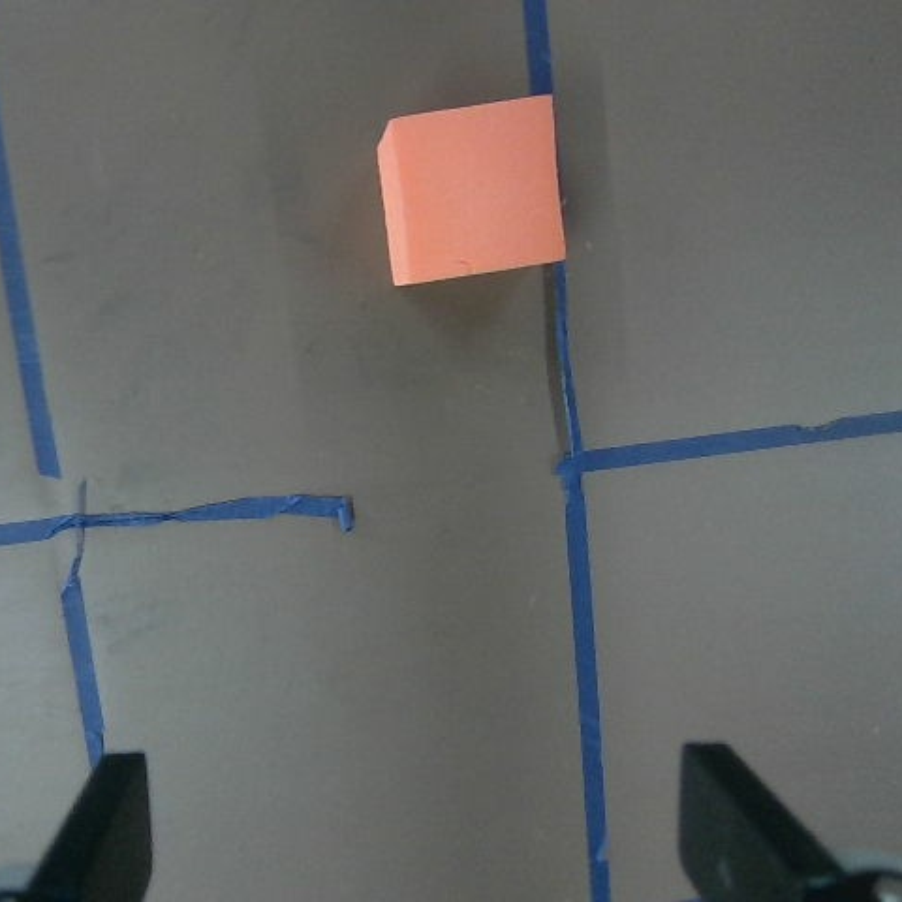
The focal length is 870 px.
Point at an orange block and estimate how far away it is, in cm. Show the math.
Location: (472, 202)
Edges: (461, 108), (484, 272)
Apparent size = sqrt((484 - 461)**2 + (272 - 108)**2) = 166 px
Physical size ~ 6.1 cm
Depth = focal length * physical size / apparent size = 870 * 6.1 / 166 = 32.0 cm
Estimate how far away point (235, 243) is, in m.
0.385
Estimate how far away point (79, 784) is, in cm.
42.5
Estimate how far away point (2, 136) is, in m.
0.375
